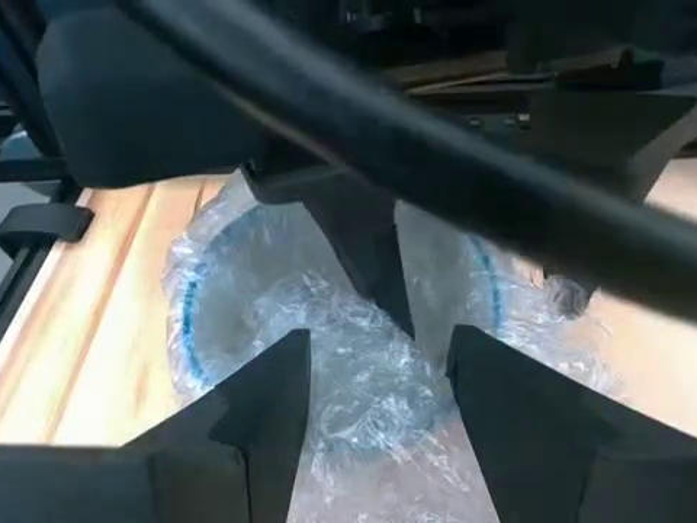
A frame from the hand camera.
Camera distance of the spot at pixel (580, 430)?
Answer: 2.4 in from the camera.
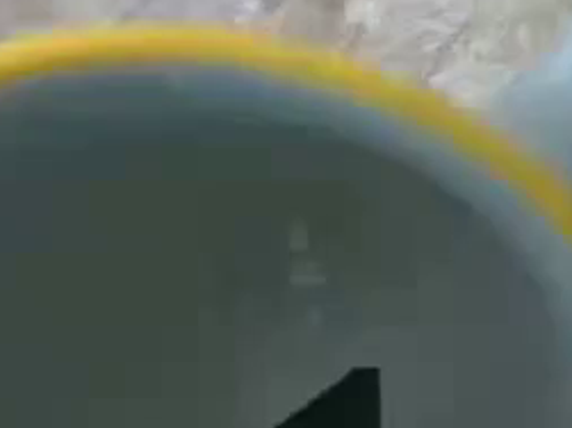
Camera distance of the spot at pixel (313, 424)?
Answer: 3.2 in from the camera.
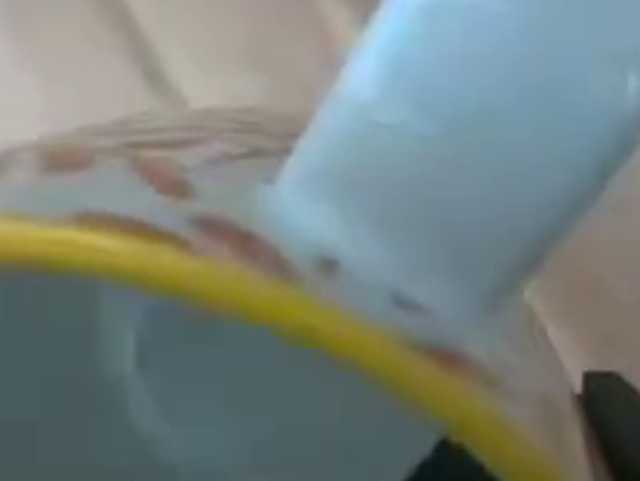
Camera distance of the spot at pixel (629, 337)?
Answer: 8.7 in from the camera.
